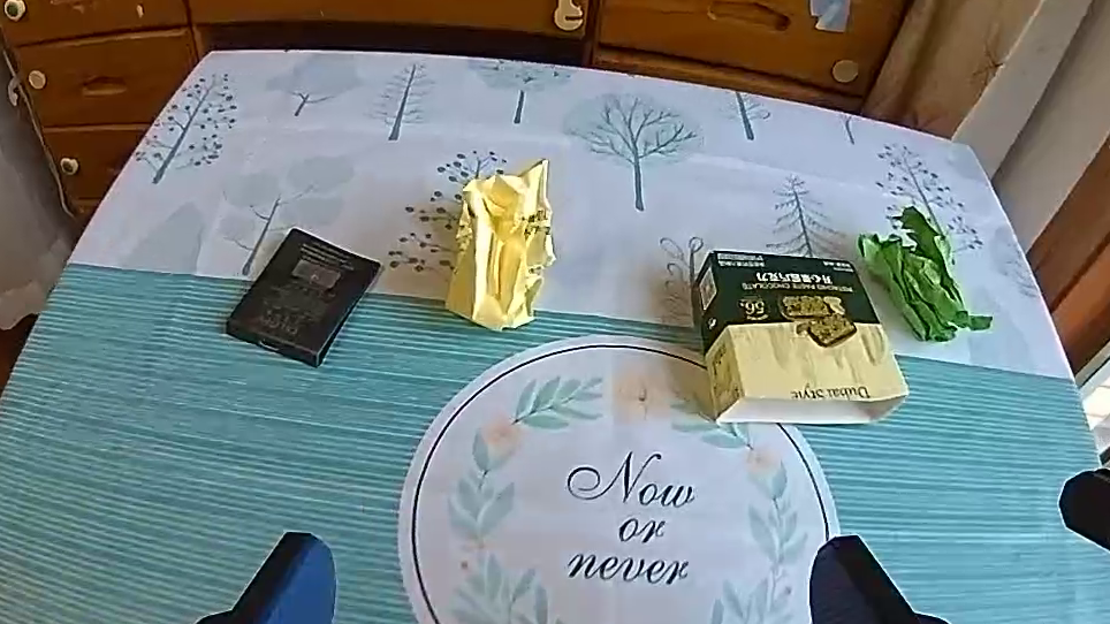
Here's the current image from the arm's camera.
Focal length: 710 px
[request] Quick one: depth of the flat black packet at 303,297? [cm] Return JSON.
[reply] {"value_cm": 36.8}
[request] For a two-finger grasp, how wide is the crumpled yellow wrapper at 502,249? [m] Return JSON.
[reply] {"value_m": 0.051}
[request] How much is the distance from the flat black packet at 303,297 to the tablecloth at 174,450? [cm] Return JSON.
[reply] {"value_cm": 11.0}
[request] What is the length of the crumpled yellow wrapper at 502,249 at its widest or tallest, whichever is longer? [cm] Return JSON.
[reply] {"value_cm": 7.8}
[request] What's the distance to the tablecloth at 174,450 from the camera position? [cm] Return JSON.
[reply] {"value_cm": 31.7}
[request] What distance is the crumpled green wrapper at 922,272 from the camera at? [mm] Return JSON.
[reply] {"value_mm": 391}
